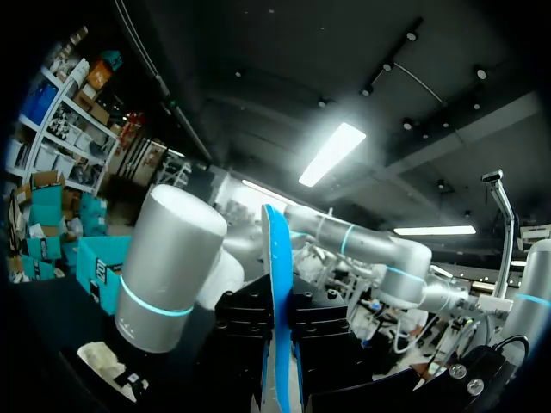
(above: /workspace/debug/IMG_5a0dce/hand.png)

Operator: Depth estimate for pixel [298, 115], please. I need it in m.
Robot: 2.57 m.
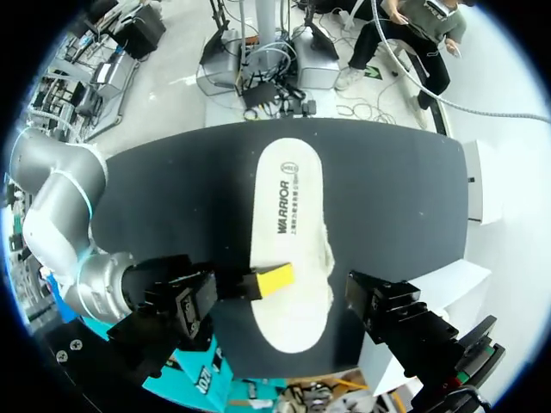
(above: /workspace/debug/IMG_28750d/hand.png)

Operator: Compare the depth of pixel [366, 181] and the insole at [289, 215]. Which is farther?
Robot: Pixel [366, 181].
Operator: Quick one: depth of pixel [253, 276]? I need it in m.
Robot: 0.15 m.
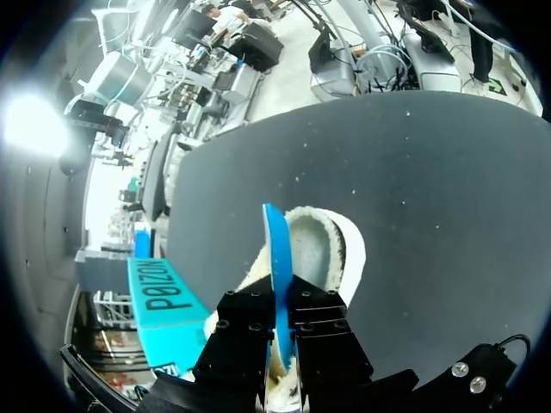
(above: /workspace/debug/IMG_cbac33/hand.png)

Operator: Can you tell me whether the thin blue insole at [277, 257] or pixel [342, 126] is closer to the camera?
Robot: The thin blue insole at [277, 257].
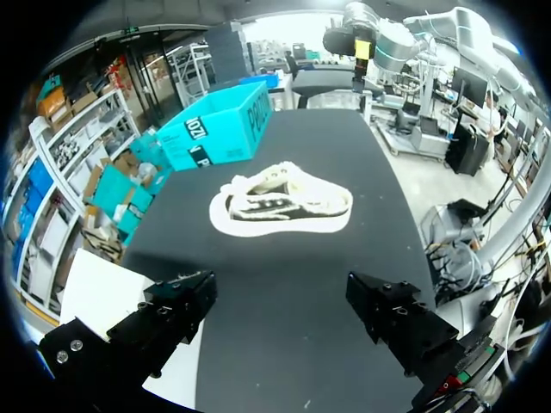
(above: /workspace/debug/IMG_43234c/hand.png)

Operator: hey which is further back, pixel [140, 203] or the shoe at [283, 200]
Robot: Pixel [140, 203].
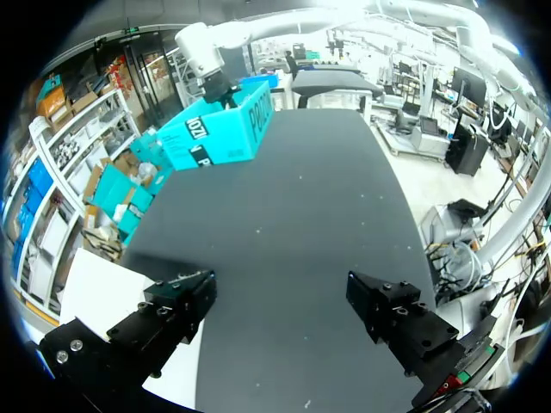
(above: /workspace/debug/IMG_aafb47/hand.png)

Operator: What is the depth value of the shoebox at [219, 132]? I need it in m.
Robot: 0.42 m.
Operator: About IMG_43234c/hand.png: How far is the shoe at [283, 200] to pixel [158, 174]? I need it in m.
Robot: 1.96 m.
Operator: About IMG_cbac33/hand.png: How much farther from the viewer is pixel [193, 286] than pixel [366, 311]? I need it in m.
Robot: 0.24 m.
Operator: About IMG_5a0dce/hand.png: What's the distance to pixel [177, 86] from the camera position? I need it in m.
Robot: 2.27 m.
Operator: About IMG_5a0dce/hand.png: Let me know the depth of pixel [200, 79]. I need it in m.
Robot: 2.32 m.
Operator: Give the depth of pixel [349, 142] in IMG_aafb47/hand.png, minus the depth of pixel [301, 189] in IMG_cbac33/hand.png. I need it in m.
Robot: 0.29 m.
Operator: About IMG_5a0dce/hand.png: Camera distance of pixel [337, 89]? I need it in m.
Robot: 1.80 m.
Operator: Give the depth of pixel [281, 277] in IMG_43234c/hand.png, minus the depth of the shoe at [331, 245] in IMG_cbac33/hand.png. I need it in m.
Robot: 0.15 m.
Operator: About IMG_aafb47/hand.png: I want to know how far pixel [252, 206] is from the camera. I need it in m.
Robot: 0.38 m.
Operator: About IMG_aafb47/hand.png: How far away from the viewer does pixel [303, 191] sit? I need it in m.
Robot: 0.39 m.
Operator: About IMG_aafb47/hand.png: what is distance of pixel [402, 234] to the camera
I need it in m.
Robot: 0.28 m.
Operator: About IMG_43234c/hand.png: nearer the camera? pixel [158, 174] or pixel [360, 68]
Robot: Pixel [360, 68].
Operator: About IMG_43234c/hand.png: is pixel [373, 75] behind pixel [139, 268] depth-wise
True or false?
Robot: True.
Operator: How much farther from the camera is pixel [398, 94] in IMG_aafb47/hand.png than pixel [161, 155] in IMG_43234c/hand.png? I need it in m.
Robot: 0.58 m.
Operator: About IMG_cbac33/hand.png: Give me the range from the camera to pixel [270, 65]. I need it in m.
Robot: 1.55 m.
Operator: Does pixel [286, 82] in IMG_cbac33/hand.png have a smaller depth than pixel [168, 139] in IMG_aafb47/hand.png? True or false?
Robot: False.
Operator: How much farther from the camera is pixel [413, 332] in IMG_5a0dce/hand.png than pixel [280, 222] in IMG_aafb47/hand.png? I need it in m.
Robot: 1.19 m.
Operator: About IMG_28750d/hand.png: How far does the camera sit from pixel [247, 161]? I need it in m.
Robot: 0.32 m.
